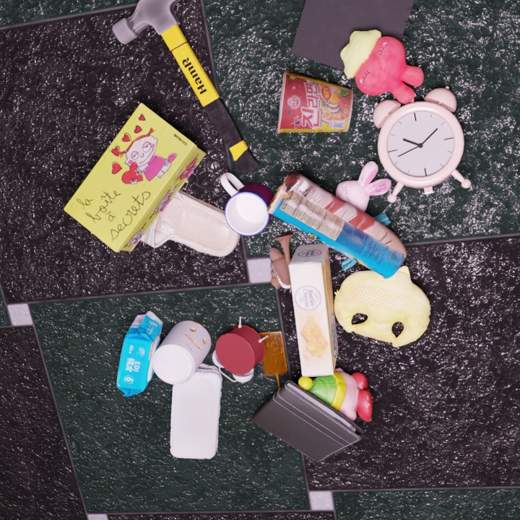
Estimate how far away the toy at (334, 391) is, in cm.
118.3
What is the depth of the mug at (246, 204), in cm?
111.9
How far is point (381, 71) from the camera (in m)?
0.988
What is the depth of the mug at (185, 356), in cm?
121.6
